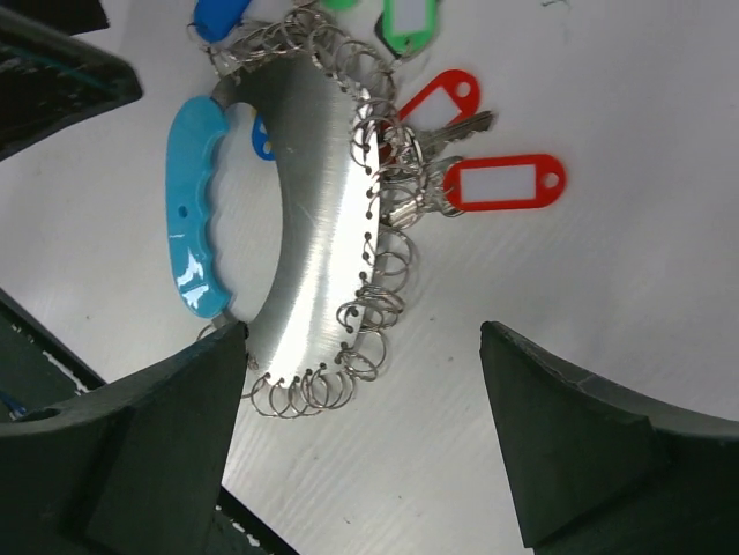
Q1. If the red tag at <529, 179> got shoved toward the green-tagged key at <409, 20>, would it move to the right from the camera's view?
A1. no

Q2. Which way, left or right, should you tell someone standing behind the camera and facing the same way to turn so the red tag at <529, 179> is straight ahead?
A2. right

